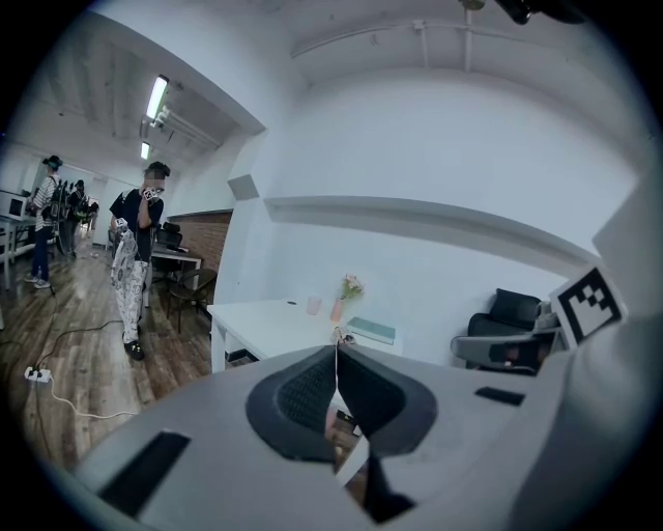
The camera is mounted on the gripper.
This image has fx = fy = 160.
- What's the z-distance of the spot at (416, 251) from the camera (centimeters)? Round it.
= 81
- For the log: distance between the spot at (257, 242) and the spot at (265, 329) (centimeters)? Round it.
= 88
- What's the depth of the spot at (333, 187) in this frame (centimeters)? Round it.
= 91
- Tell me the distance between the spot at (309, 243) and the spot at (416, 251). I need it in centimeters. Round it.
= 72
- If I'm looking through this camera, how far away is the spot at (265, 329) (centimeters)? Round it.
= 57
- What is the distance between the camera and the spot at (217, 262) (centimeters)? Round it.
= 175
